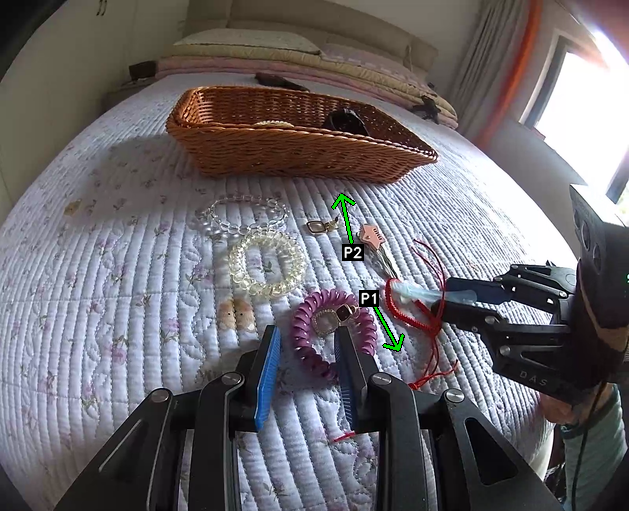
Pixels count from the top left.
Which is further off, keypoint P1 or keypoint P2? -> Keypoint P2
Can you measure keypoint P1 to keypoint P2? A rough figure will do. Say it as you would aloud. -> One hundred fifty-six millimetres
